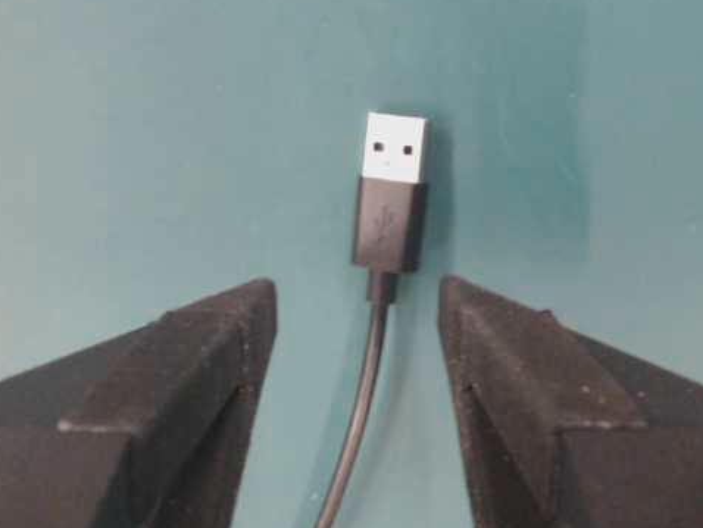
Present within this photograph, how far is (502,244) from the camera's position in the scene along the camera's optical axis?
197mm

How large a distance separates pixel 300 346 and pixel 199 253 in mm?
29

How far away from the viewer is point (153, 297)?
20.1cm

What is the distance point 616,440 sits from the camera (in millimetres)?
82

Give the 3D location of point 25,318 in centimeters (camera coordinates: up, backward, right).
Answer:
(-1.2, -20.3, -6.9)

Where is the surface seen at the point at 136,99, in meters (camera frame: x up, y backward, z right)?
(0.033, -0.193, -0.043)

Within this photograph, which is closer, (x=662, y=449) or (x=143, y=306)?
(x=662, y=449)

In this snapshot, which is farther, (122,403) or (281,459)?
(281,459)

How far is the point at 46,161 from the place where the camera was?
0.643 ft

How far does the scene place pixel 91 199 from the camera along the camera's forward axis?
0.647 ft

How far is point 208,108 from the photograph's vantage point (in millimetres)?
193

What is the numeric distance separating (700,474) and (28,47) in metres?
0.159

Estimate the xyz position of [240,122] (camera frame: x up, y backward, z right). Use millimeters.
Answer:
(28, -193, -22)

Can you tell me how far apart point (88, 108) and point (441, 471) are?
0.107m

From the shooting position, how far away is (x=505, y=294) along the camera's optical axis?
0.199 m

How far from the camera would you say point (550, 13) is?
0.188 m

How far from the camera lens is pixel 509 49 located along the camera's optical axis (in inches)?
7.45

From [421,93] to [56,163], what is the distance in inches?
2.97

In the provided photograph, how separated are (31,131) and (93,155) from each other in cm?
1.3

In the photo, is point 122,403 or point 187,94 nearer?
point 122,403

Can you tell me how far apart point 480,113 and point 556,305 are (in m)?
0.043
